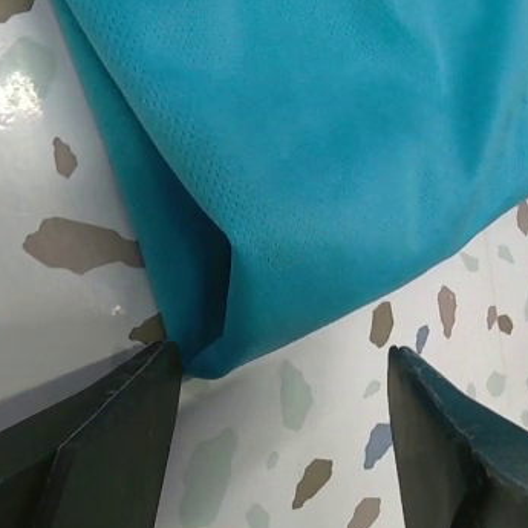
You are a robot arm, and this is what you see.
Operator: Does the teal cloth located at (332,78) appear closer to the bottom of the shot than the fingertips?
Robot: no
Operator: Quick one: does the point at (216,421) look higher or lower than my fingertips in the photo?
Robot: lower
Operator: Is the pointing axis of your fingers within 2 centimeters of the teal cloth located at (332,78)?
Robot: no
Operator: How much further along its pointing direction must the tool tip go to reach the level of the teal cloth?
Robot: about 6.8 centimeters
